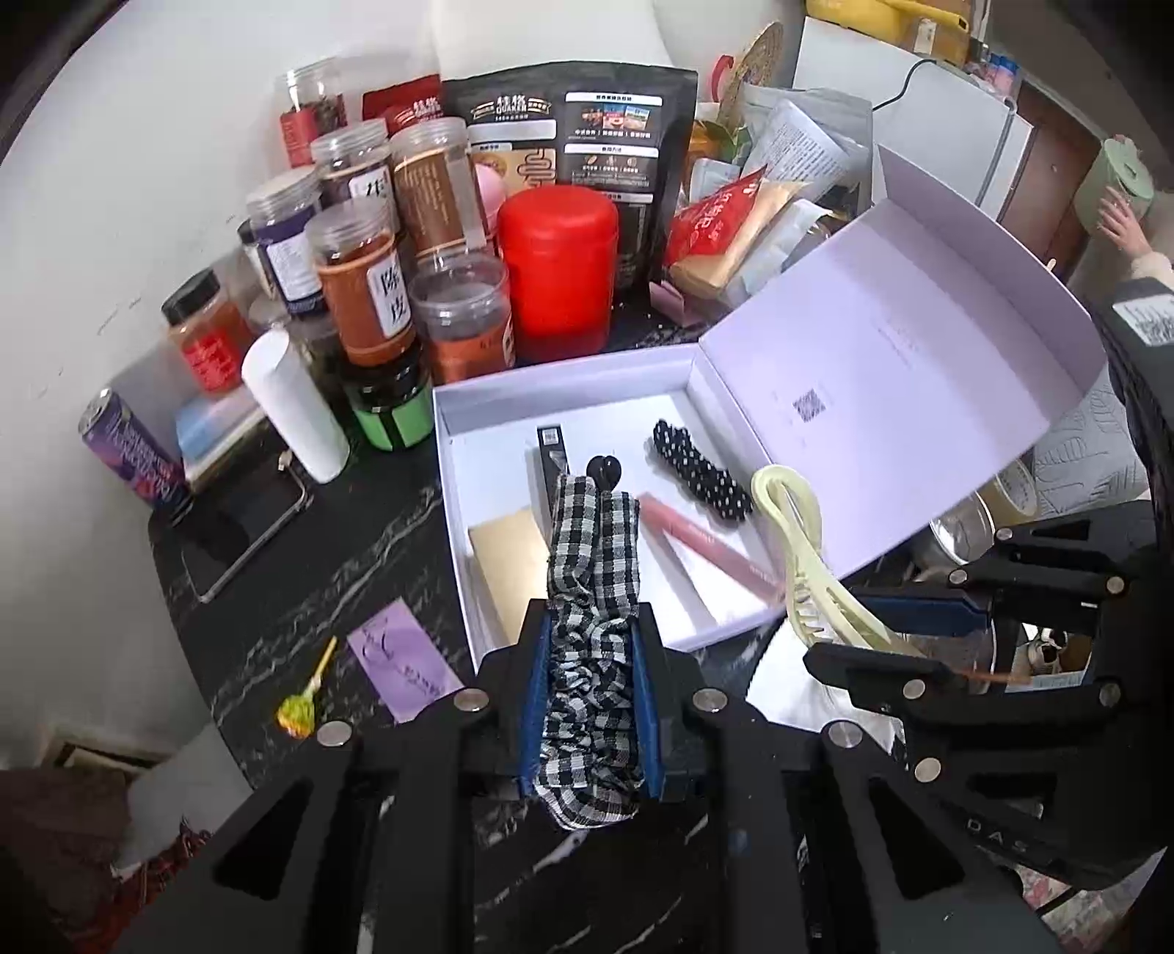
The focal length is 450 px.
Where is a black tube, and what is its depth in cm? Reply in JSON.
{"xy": [552, 448], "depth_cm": 32.7}
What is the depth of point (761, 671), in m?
0.271
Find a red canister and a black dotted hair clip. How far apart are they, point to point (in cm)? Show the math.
Red canister: at (560, 265), depth ≈ 31.7 cm
Black dotted hair clip: at (703, 470), depth ≈ 32.6 cm
Difference across the image ≈ 19.3 cm
Depth difference = 32.6 - 31.7 = 0.9 cm
Total distance = √(difference across the image² + depth difference²) = √(19.3² + 0.9²) = 19.3 cm
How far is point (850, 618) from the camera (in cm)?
12.9
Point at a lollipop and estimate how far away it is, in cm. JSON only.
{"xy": [301, 705], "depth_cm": 23.1}
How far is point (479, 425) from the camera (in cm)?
36.2
